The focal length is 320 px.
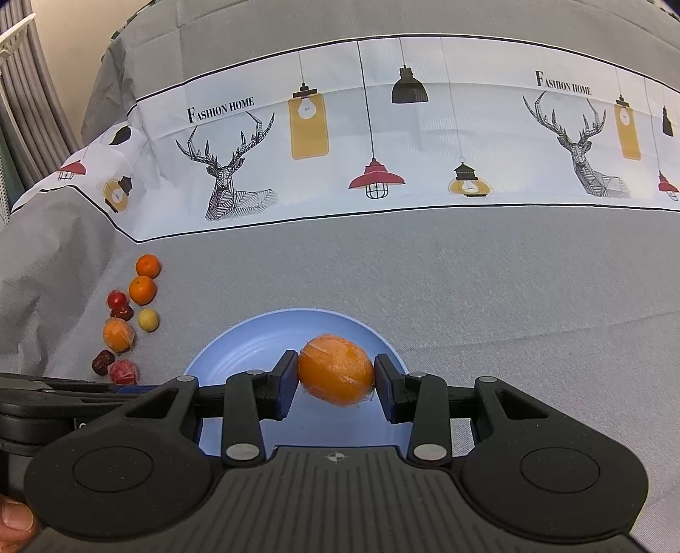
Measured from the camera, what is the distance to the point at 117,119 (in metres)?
0.541

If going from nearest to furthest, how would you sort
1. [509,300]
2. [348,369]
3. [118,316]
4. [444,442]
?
[444,442]
[348,369]
[509,300]
[118,316]

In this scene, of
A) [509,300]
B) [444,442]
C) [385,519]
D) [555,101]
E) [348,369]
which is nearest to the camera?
[385,519]

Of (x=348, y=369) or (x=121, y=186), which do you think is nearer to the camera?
(x=348, y=369)

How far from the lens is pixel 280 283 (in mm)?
349

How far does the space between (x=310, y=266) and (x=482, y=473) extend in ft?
1.061

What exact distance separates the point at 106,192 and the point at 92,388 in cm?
41.6

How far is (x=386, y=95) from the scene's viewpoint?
0.428 meters

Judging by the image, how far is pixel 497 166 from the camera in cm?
42.0

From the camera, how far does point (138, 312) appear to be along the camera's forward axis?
1.158ft

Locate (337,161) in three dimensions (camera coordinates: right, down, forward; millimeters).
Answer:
(0, -190, 463)

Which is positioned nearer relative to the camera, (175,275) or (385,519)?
(385,519)

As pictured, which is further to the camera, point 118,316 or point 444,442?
point 118,316

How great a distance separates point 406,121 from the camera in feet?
1.430

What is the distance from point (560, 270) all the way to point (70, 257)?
25.48 inches

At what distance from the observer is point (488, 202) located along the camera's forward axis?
39.0 cm

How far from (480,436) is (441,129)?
0.471m

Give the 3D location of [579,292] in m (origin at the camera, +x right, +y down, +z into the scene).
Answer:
(0.259, 0.007, 0.267)

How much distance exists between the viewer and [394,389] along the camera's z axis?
99 mm

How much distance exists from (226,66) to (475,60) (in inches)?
16.39

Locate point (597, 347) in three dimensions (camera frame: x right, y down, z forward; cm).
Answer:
(24.7, 5.8, 22.2)

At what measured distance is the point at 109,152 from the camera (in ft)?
1.453

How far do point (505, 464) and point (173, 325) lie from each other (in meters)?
0.358
